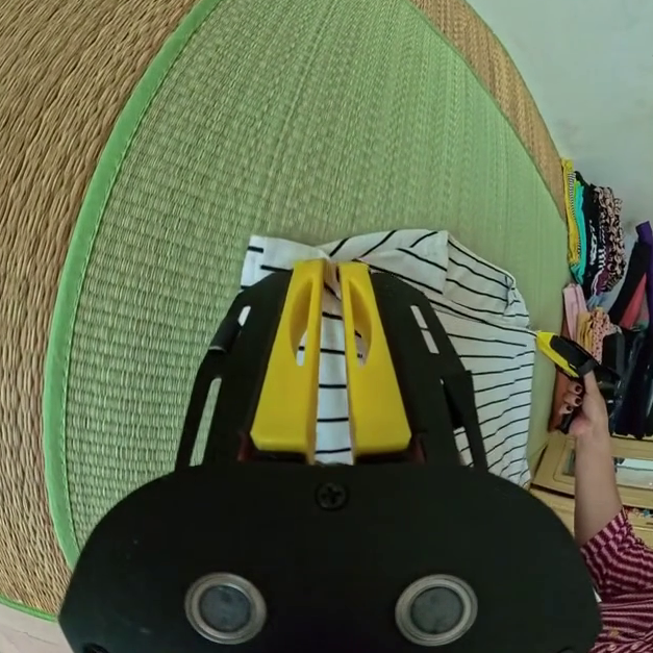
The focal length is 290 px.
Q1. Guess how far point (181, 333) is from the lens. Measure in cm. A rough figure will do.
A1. approximately 15 cm

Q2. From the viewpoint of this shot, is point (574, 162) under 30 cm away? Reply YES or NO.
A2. NO

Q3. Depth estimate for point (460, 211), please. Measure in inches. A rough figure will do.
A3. approximately 12 in

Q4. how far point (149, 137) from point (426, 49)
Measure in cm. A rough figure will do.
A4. approximately 35 cm

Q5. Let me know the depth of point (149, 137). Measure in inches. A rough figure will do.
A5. approximately 5 in

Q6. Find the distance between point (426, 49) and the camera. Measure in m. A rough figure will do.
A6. approximately 0.24 m

